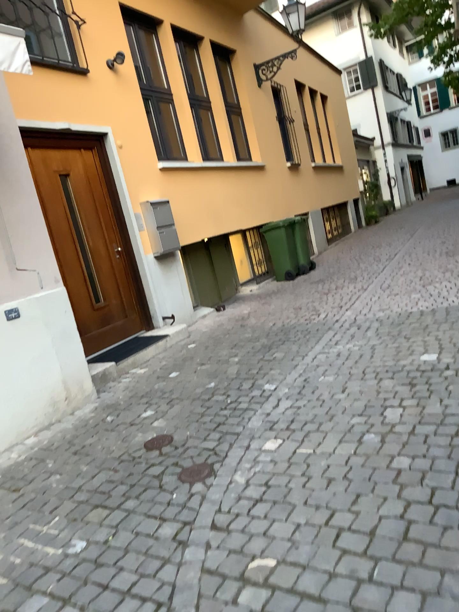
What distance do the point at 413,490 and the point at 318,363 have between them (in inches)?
79.0

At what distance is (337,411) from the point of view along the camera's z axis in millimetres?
3111

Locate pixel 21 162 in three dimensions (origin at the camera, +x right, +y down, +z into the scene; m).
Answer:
(-1.62, -1.07, 3.96)

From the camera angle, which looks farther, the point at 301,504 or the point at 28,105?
the point at 28,105

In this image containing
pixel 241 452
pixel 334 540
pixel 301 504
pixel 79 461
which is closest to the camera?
pixel 334 540

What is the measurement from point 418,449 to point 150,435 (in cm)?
171

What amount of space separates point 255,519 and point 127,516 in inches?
26.2

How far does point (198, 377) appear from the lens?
173 inches

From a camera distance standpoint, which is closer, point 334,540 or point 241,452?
point 334,540

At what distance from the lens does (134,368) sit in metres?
4.98

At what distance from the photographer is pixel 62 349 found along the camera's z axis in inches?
160

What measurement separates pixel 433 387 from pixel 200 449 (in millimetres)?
1446

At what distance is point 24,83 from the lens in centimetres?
491

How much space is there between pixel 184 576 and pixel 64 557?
62 cm

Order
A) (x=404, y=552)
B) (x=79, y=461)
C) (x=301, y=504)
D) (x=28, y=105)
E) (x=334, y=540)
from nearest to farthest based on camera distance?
(x=404, y=552)
(x=334, y=540)
(x=301, y=504)
(x=79, y=461)
(x=28, y=105)

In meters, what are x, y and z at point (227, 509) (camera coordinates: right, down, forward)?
(-0.01, 0.98, 2.36)

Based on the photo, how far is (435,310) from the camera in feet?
15.2

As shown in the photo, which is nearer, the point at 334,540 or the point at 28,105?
the point at 334,540

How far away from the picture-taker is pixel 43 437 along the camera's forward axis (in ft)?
11.9

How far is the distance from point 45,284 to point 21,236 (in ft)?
1.33

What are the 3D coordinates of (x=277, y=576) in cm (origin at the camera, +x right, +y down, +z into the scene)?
(18, 101, 186)

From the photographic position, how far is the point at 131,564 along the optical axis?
212 centimetres

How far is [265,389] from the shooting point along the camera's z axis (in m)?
3.82
